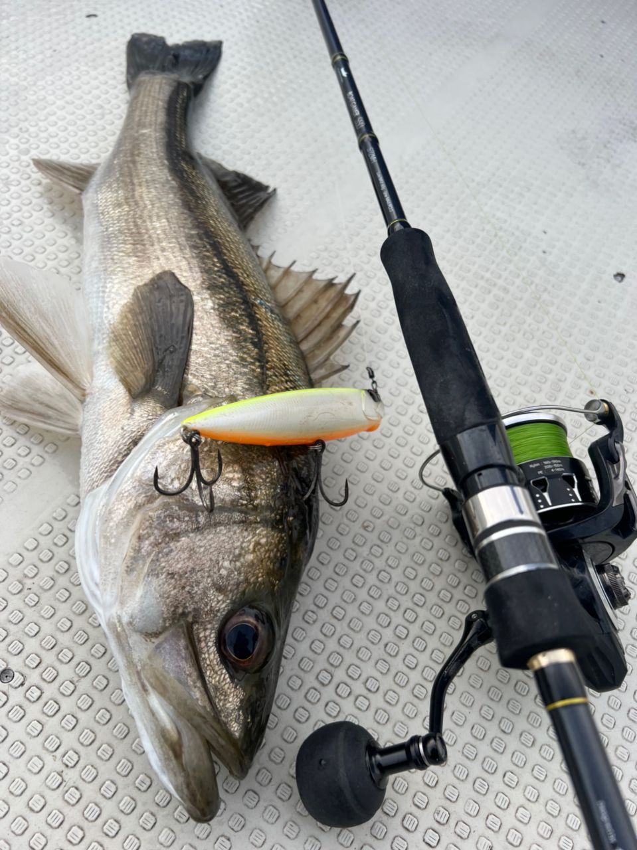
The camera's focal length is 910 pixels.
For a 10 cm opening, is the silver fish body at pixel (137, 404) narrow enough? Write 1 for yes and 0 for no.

0

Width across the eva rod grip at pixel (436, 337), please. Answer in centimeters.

2.8

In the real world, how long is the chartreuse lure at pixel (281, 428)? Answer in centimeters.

10.9

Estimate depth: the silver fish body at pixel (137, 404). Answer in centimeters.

46.5

